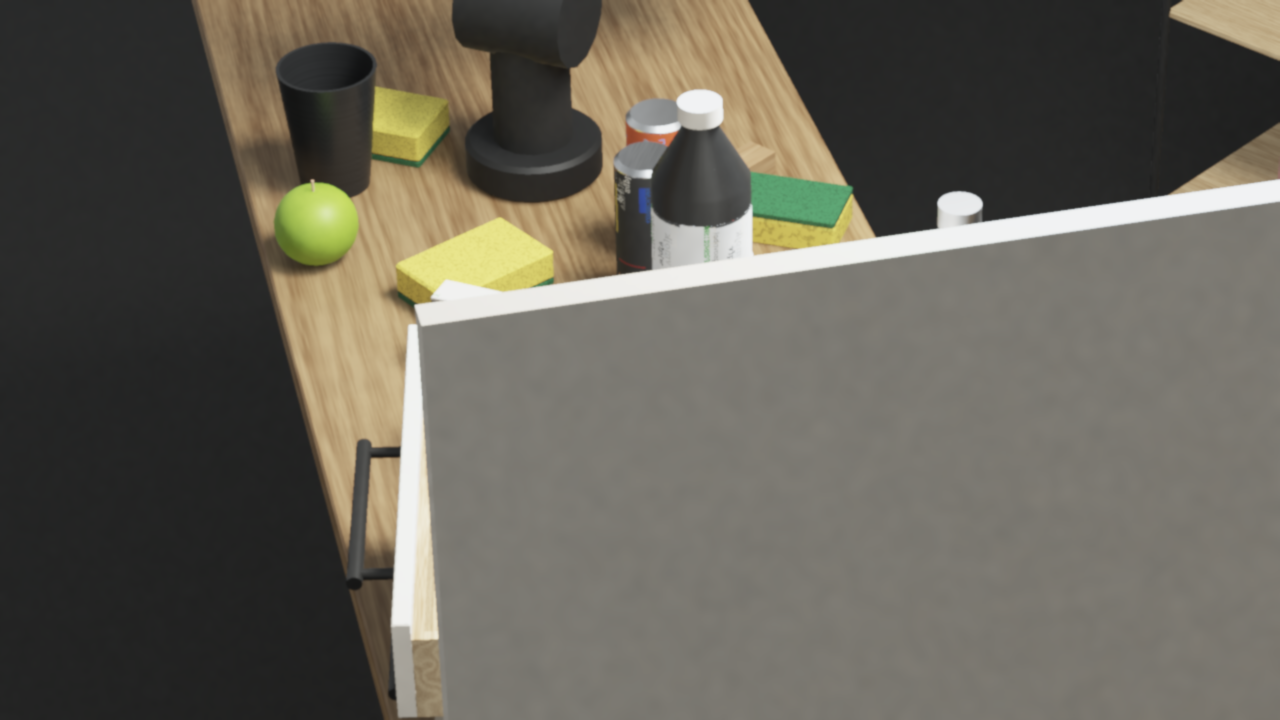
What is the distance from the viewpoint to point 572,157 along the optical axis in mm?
3017

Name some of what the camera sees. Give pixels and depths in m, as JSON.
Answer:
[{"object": "sponge", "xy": [798, 211], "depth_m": 2.945}]

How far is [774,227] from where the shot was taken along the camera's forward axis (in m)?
2.948

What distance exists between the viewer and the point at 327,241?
9.562 feet

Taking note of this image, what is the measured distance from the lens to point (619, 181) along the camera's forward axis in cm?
282.0

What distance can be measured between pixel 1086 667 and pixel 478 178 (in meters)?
1.075

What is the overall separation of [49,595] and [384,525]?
1243 millimetres

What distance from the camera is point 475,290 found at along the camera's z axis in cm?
279.0

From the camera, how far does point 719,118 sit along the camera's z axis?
236.9cm

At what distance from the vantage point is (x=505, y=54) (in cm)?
297.4

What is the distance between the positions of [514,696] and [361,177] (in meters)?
1.096

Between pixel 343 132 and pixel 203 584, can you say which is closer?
pixel 343 132

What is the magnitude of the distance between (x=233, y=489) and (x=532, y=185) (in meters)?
1.055

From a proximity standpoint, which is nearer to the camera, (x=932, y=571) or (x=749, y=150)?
(x=932, y=571)

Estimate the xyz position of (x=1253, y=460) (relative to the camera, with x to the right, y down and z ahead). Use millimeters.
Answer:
(351, 58, 2035)

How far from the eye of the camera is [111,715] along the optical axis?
3.639m

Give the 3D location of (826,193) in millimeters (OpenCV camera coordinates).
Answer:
(156, -139, 2967)

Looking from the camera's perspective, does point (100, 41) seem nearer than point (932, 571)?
No
